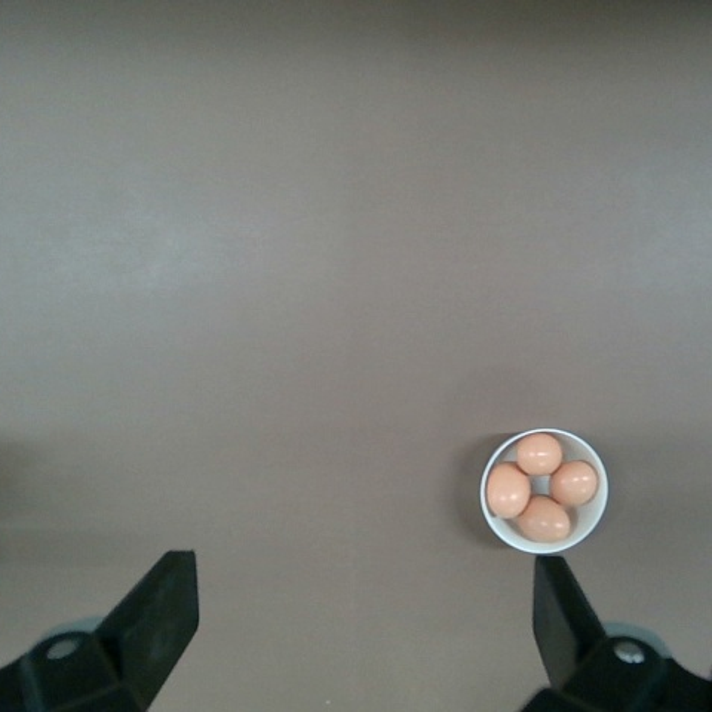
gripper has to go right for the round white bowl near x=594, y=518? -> Yes
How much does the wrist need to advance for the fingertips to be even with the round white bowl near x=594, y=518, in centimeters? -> 36 centimeters
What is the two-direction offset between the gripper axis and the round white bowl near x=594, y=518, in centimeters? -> Right 19 centimeters and down 13 centimeters
